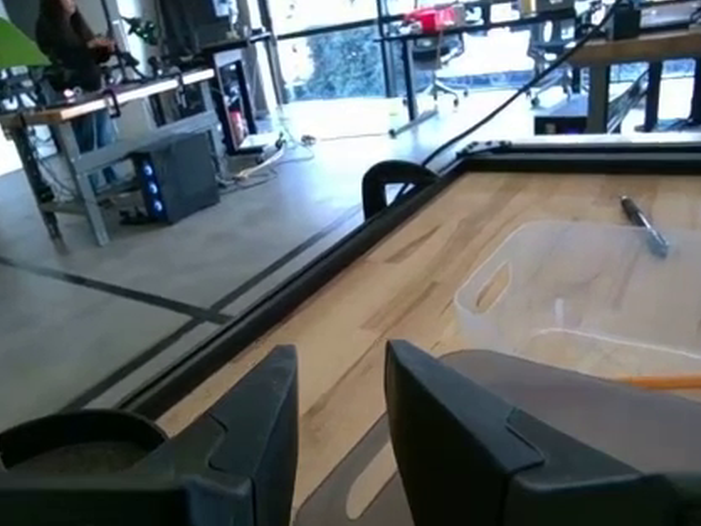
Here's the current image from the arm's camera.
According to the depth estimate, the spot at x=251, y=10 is 4.447 m from the camera.
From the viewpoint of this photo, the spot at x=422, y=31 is 4.027 m away.
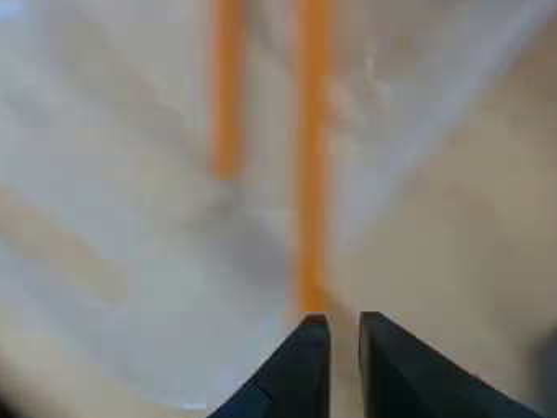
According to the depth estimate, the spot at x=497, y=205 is 0.169 m from the camera.
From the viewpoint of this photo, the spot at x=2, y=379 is 0.301 m away.
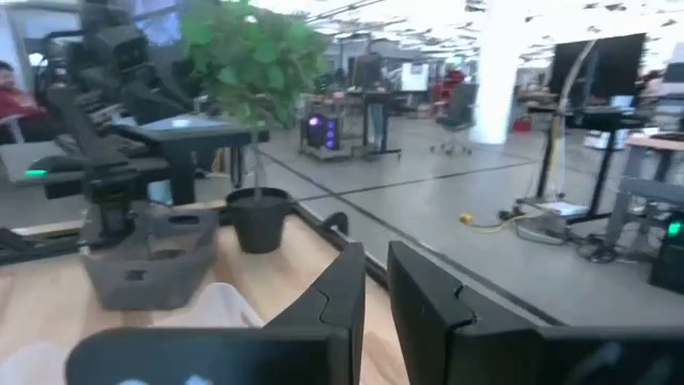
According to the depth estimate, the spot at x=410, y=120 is 5.594 m from the camera.
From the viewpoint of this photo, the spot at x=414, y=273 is 0.082 m away.
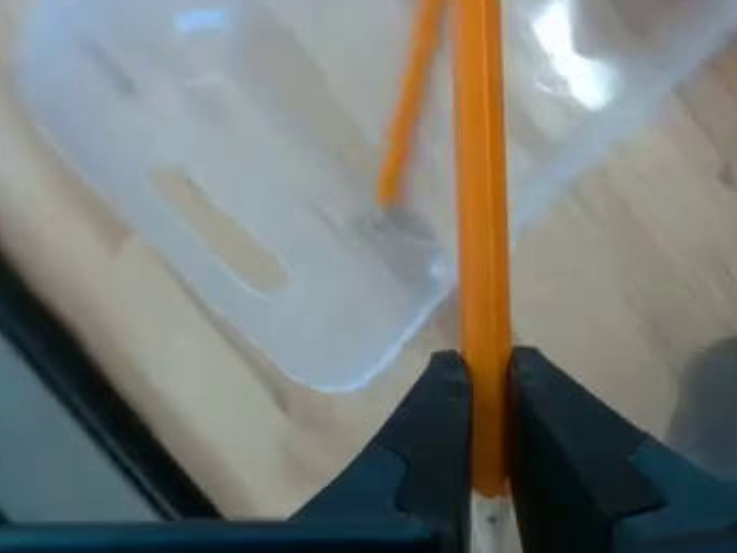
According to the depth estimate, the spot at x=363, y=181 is 0.268 m from the camera.
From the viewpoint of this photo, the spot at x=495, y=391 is 0.094 m away.
